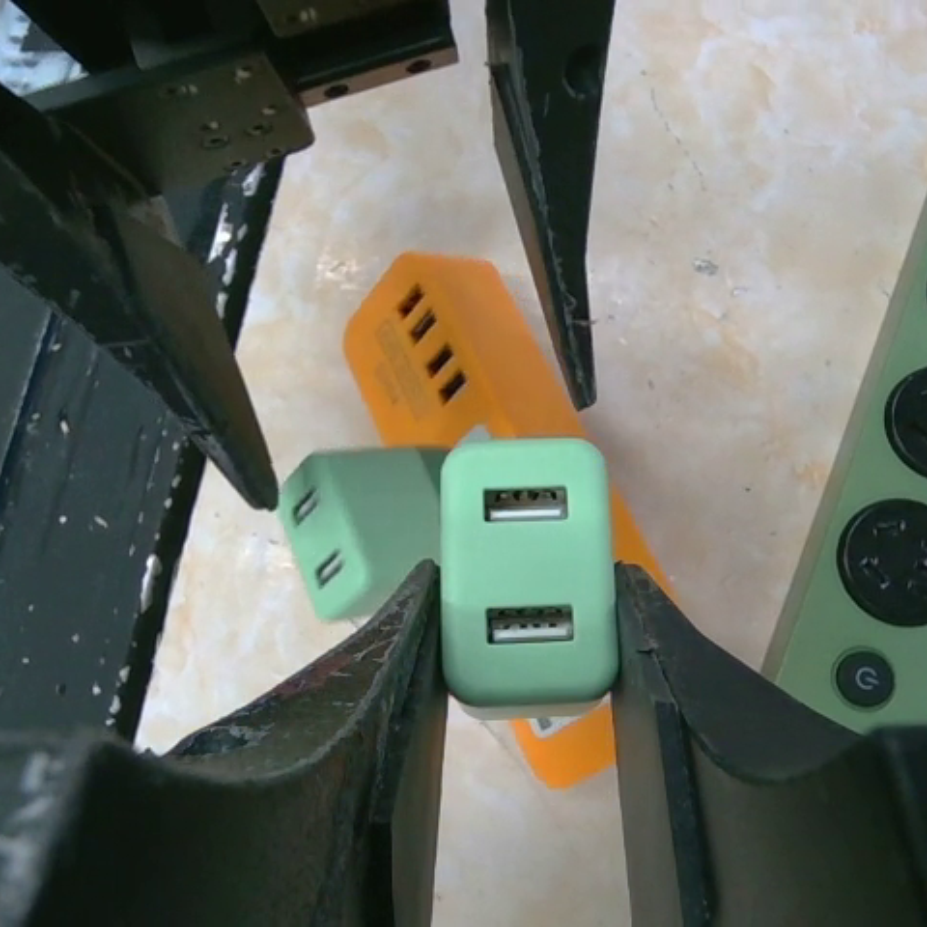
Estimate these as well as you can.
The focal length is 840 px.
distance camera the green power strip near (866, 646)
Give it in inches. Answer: ~9.1 in
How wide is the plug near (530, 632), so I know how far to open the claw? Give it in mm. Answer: ~25 mm
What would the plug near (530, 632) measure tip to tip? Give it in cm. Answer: ~4.0 cm
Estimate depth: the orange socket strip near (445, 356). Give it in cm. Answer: ~23.8 cm
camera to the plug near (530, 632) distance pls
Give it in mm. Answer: ~119 mm
